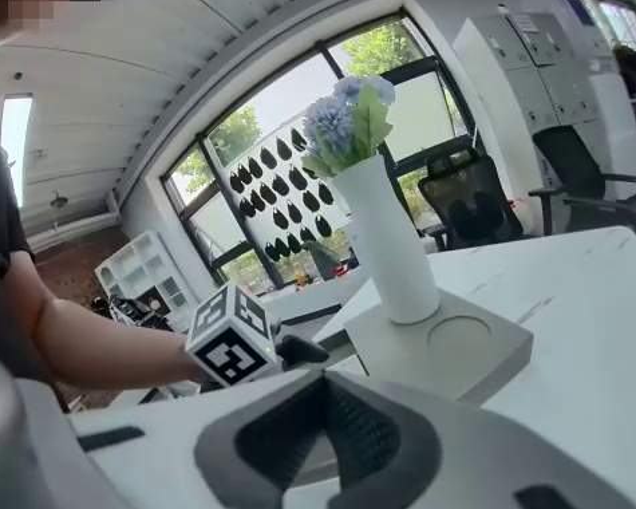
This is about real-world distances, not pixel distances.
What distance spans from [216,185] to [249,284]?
1.37 m

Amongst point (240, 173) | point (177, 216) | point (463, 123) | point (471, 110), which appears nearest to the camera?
point (471, 110)

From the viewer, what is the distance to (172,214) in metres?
2.50

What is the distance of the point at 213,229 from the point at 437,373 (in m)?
2.93

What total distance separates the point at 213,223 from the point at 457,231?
8.909 feet

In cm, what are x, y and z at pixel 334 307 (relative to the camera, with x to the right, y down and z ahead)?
(16.8, 56.3, 209.4)

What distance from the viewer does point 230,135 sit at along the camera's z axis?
84.80 inches

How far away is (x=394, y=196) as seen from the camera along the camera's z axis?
0.26 m

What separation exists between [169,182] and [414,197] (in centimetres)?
317.9

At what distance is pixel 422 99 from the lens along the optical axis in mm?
1566

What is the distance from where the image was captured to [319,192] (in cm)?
208.9

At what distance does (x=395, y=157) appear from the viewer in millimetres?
1791

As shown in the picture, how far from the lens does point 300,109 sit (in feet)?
6.18

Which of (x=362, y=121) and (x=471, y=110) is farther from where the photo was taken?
(x=471, y=110)

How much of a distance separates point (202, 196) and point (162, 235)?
2.621 ft

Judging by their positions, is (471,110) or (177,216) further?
(177,216)

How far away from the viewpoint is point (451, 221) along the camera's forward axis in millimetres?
1087

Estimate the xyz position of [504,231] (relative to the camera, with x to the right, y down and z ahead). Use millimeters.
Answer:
(1094, -164, 932)

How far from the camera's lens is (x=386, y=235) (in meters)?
0.25

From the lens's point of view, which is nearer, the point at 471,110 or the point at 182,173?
the point at 471,110

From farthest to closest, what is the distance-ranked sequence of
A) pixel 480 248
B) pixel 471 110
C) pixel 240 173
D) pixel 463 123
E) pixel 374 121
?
pixel 240 173 > pixel 463 123 > pixel 471 110 > pixel 480 248 > pixel 374 121

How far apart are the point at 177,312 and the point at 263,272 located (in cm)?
129.4

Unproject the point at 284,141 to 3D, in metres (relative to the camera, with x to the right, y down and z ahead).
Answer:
(-0.359, -1.199, 2.013)
